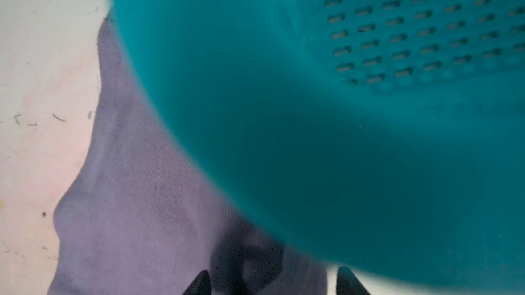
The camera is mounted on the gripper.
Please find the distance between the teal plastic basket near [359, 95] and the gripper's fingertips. 10.4 centimeters
